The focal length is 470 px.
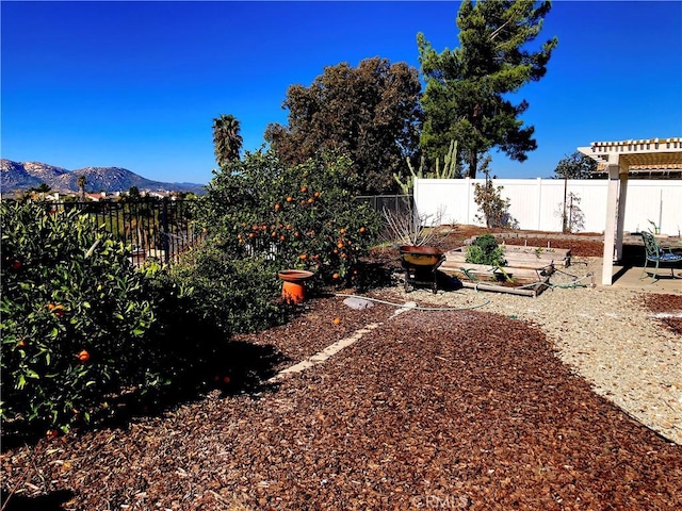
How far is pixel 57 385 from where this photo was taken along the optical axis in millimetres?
2818

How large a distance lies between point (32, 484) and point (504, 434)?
2891 mm

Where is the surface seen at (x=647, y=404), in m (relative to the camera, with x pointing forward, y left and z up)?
(3.87, -2.53, -1.23)

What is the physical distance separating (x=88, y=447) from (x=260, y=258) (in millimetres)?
4414

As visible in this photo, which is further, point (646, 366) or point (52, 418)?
point (646, 366)

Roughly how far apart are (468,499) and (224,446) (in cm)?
153

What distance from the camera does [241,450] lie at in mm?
2986

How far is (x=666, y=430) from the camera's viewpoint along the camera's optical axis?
343 centimetres

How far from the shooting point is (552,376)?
14.2 feet

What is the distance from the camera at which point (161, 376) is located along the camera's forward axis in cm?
338

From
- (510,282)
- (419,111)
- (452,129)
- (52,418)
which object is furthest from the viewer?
(419,111)

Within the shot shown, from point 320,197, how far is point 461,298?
2.88m

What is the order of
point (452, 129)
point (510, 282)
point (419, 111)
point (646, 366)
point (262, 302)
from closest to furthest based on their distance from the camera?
1. point (646, 366)
2. point (262, 302)
3. point (510, 282)
4. point (452, 129)
5. point (419, 111)

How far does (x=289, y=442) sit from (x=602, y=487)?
1875 millimetres

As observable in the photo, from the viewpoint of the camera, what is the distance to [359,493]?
259 centimetres

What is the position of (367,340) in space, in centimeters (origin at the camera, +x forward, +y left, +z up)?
(529, -29, -95)

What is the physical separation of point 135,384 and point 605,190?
1755 centimetres

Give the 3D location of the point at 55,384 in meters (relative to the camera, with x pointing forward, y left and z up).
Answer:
(2.82, 1.71, -0.78)

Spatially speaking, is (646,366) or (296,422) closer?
(296,422)

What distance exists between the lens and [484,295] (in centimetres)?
805

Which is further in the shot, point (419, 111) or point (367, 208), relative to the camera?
point (419, 111)

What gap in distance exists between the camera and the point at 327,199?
770cm

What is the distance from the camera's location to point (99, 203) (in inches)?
251
